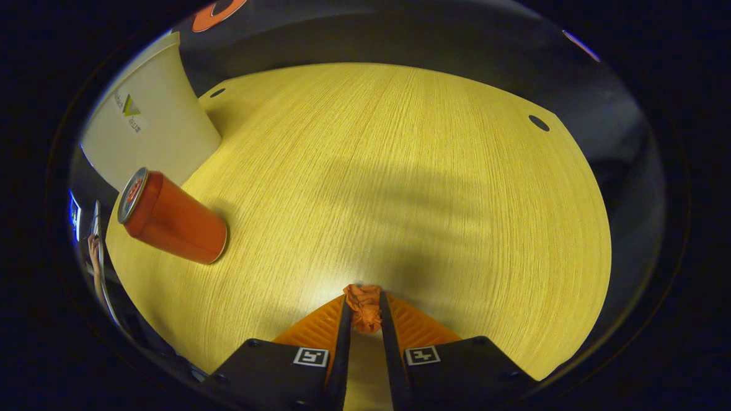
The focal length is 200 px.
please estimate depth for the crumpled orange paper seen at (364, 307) roughly 5 inches
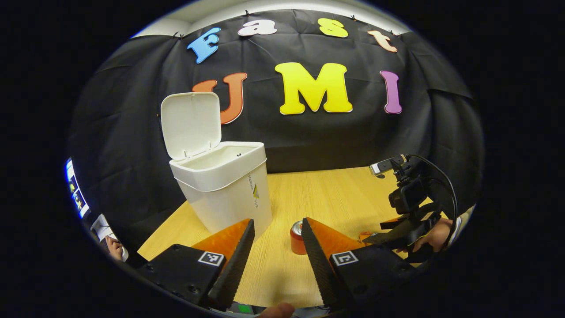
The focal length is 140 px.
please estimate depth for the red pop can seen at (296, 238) roughly 10 inches
